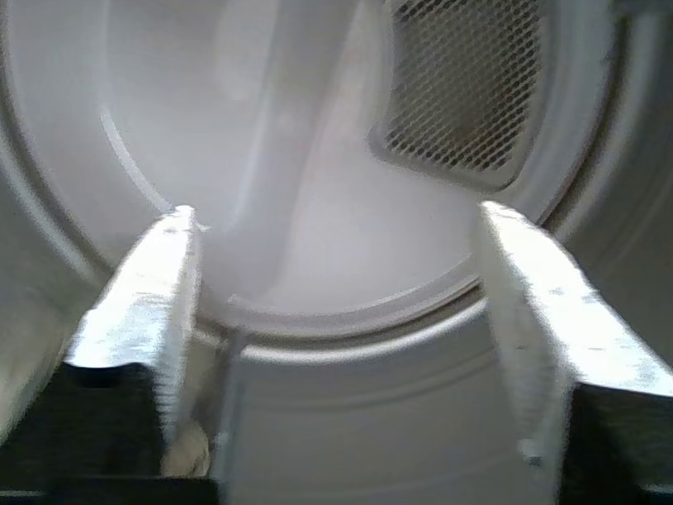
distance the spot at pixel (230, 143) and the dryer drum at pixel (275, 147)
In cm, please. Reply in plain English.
The direct distance between the spot at pixel (230, 143) and the dryer drum at pixel (275, 147) works out to 4.8 centimeters.
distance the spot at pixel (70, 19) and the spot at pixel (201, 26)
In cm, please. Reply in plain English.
The direct distance between the spot at pixel (70, 19) and the spot at pixel (201, 26) works out to 12.4 centimeters.
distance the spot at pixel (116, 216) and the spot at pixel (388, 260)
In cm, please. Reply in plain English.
The direct distance between the spot at pixel (116, 216) and the spot at pixel (388, 260) works out to 30.3 centimeters.
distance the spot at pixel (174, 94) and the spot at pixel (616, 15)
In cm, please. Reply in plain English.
The direct distance between the spot at pixel (174, 94) and the spot at pixel (616, 15) works out to 41.4 centimeters.
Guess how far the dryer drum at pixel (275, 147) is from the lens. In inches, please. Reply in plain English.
Along the camera's viewing axis, the dryer drum at pixel (275, 147) is 22.4 inches out.
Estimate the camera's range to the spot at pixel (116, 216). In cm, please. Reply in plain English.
The spot at pixel (116, 216) has a depth from the camera of 55.0 centimeters.
